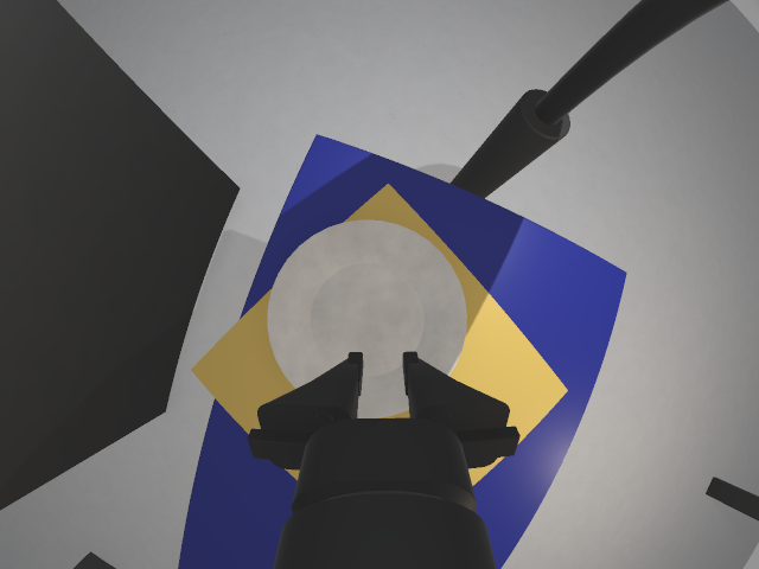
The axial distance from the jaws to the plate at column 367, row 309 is 26.1 cm.
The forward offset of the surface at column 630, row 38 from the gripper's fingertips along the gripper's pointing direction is 14.7 cm.
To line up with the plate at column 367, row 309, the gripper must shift left.
